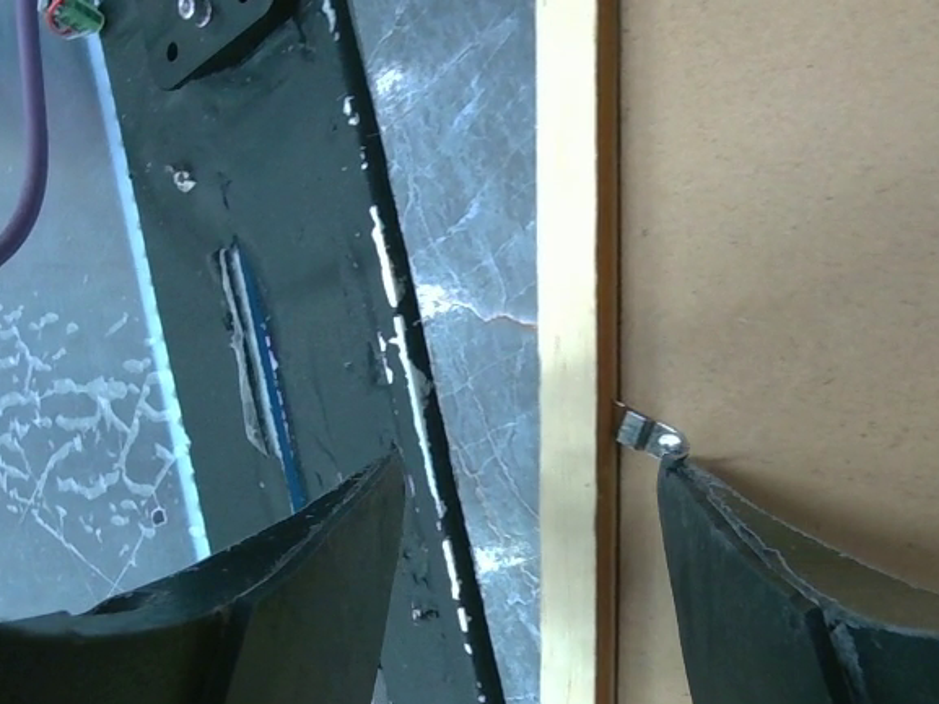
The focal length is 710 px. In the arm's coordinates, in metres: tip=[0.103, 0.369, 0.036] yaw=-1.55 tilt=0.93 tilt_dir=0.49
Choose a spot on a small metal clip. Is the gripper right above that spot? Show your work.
Small metal clip: at (653, 438)
Going straight down, the gripper lands at: (563, 460)
Error right in the image ≈ 0.018 m
Error up in the image ≈ 0.006 m
Image right, in the arm's axes = (cos(yaw), sin(yaw)) = (cos(-1.55), sin(-1.55)) = (0.021, -1.000)
Image up, in the arm's axes = (-sin(yaw), cos(yaw)) = (1.000, 0.021)
Move = error right × image right + error up × image up = 0.018 × (0.021, -1.000) + 0.006 × (1.000, 0.021) = (0.006, -0.018) m
Goal = tip + move = (0.103, 0.369) + (0.006, -0.018) = (0.109, 0.351) m
Length of the move = √(0.006² + (-0.018)²) = 0.019 m
Lined up (within 0.02 m)? 0.019 < 0.02, so yes
